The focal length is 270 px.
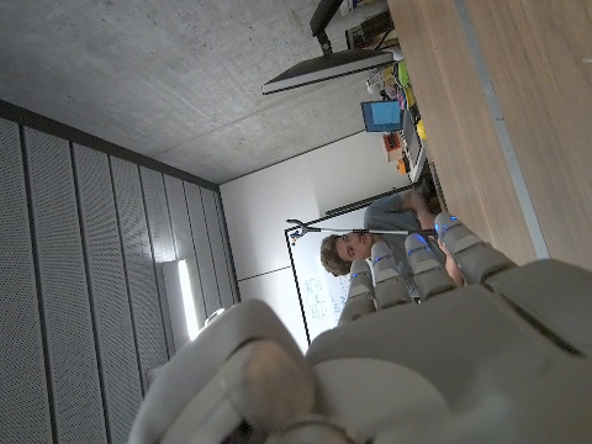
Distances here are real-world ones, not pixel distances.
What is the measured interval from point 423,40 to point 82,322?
5.409 ft

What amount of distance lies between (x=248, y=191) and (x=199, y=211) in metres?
0.485

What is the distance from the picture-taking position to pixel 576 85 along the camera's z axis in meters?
0.141

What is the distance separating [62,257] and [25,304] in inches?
9.01

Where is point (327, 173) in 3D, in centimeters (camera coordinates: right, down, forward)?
(28.9, -39.4, 243.4)

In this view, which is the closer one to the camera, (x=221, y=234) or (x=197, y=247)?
(x=197, y=247)

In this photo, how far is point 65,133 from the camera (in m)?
1.544

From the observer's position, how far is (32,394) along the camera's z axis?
3.655ft

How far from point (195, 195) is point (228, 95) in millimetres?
1016

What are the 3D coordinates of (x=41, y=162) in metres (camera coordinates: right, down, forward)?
(-1.171, -0.250, 1.399)

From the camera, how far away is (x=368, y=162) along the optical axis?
7.659 feet

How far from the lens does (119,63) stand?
127.7 cm

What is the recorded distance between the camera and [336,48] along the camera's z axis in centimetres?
136.6

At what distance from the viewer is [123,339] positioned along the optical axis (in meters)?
1.495

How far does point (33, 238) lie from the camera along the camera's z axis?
1.278 m

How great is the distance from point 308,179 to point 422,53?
6.836 feet

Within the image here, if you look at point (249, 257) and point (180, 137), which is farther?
point (249, 257)

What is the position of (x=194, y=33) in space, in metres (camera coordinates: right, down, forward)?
(-0.413, -0.712, 1.211)

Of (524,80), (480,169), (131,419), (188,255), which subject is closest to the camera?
(524,80)

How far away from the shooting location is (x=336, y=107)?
1944mm

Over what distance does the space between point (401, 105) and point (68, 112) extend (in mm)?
1611

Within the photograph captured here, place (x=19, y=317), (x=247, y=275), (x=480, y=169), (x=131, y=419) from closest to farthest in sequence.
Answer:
1. (x=480, y=169)
2. (x=19, y=317)
3. (x=131, y=419)
4. (x=247, y=275)

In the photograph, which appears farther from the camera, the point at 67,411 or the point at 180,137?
the point at 180,137
